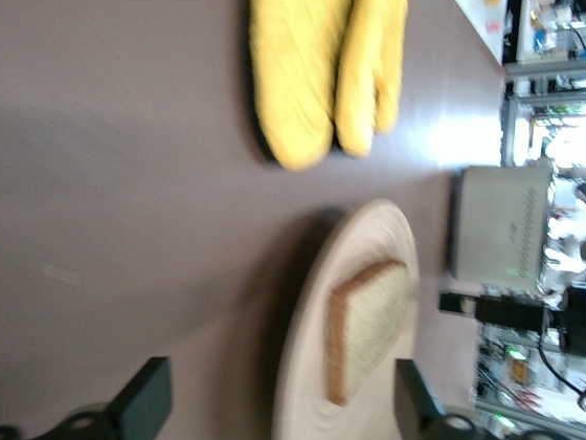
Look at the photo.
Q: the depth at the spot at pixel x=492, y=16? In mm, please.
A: roughly 1028 mm
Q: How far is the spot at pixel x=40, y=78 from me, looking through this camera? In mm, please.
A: roughly 163 mm
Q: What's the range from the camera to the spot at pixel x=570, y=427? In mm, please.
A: roughly 1322 mm
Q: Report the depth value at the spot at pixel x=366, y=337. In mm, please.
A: roughly 382 mm
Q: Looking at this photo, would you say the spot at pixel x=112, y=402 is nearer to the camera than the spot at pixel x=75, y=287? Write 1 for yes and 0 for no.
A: 1
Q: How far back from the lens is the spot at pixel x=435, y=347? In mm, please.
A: roughly 824 mm
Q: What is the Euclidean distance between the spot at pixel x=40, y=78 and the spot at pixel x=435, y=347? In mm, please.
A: roughly 834 mm
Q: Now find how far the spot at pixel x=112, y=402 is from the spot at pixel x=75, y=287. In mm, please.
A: roughly 80 mm
